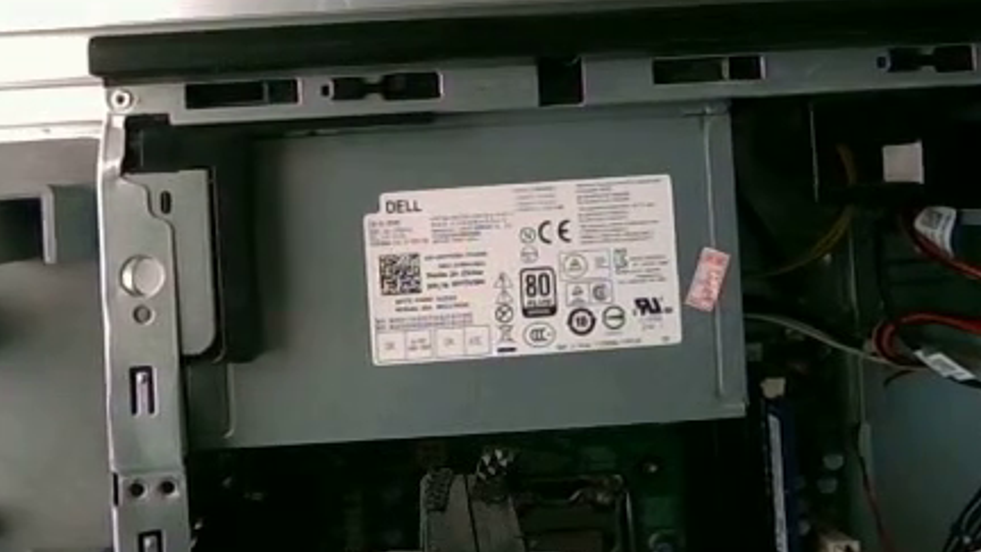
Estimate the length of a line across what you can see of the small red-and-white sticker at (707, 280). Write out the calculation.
Physical size ≈ 1.5 cm
Opposite edges: (698, 310), (717, 251)
Apparent size = √((717 - 698)² + (310 - 251)²) = 62 px
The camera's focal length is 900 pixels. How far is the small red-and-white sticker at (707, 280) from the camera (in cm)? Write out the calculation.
Depth = focal length × physical size / apparent size = 900 × 1.5 / 62 = 21.8 cm
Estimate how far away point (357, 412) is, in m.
0.222
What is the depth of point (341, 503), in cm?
36.1
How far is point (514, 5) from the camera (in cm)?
38.3
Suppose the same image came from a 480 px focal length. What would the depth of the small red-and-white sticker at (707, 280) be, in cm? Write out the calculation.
Depth = focal length × physical size / apparent size = 480 × 1.5 / 62 = 11.6 cm
